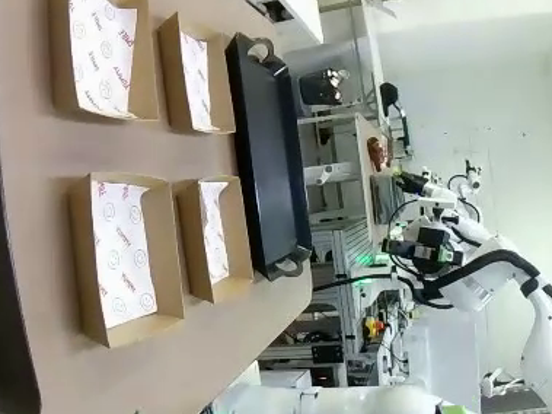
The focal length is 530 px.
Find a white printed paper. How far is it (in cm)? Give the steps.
Position in the image: (121, 255)
Endpoints: (117, 185), (129, 320)
Span in the image = sqrt((129 - 117)**2 + (320 - 185)**2) = 136 px
Real span ~ 12.9 cm
Distance = focal length * real span / span in the image = 530 * 12.9 / 136 = 50.3 cm
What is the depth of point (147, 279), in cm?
51.9
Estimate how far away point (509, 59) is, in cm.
415.6
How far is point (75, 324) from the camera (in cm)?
40.6
